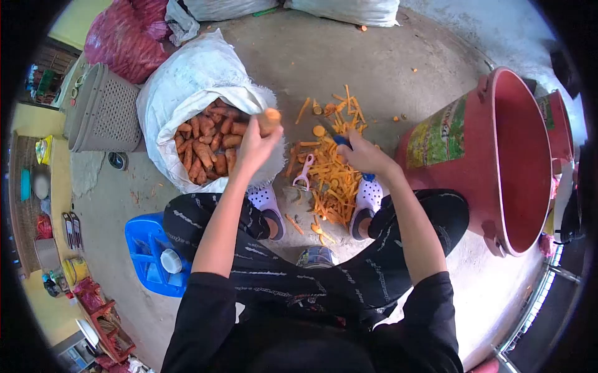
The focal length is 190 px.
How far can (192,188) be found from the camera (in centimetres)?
61.6

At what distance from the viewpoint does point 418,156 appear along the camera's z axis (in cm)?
48.4

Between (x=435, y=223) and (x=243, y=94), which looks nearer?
(x=435, y=223)

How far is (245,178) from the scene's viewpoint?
0.339 meters

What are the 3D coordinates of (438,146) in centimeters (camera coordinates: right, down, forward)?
(34.3, -10.1, 37.7)

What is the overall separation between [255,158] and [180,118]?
0.387m

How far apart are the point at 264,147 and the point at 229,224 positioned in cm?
15.9

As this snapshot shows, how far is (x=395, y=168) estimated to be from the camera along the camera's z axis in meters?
0.304

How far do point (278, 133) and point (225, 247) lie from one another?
241 mm

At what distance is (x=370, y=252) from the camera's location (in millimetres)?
446

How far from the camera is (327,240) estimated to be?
2.412 feet

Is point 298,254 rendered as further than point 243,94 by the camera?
Yes

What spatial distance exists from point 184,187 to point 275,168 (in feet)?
1.123

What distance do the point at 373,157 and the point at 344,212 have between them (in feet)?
1.399

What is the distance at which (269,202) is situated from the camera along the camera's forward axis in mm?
685

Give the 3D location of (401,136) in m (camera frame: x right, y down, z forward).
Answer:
(0.416, -0.207, 0.687)

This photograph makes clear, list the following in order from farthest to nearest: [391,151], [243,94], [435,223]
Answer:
1. [391,151]
2. [243,94]
3. [435,223]

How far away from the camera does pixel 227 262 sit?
0.296 m

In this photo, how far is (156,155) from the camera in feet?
2.095

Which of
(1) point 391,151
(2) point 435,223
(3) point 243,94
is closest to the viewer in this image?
(2) point 435,223

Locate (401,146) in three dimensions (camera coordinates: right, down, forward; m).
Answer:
(0.405, -0.162, 0.678)

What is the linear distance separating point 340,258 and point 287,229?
0.814 ft
